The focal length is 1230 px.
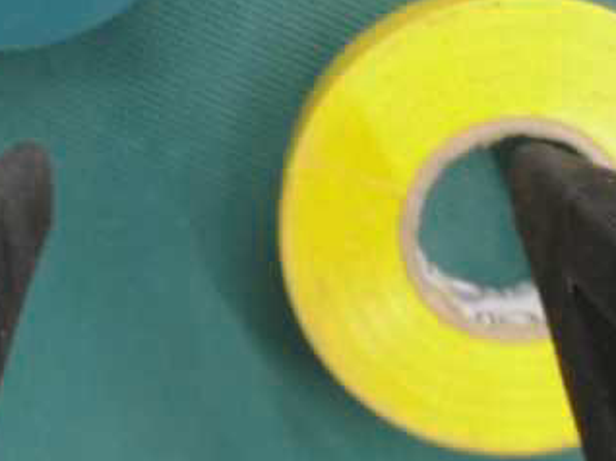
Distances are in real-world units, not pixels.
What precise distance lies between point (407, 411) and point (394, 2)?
0.07 metres

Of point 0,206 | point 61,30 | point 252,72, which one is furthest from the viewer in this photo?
point 252,72

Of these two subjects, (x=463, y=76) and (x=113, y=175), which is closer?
(x=463, y=76)

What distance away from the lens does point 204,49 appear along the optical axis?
205mm

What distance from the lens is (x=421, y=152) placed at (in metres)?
0.19

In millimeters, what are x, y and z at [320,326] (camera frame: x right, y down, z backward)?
(2, 15, -198)

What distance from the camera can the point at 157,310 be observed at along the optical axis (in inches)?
8.54

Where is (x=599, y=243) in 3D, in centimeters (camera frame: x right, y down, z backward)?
(3.1, 0.1, -13.4)

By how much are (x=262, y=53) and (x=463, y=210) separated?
1.72 inches

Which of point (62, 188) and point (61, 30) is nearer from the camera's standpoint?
point (61, 30)

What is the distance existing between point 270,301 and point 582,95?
0.212 feet

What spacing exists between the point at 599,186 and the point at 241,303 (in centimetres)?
8.9

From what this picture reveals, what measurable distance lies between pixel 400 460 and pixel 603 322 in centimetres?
8.9

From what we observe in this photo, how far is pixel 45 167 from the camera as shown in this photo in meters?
0.16

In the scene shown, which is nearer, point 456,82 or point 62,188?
point 456,82

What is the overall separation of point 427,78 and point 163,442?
0.08m

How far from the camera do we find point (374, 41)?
0.19 metres

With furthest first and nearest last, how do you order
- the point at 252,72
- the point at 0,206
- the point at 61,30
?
1. the point at 252,72
2. the point at 61,30
3. the point at 0,206

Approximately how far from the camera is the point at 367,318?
0.651 ft

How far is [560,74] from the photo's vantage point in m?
0.19

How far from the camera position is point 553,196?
149 millimetres

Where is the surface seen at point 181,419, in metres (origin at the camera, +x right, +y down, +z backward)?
(-0.023, 0.034, -0.222)

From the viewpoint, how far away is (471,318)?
0.20 metres
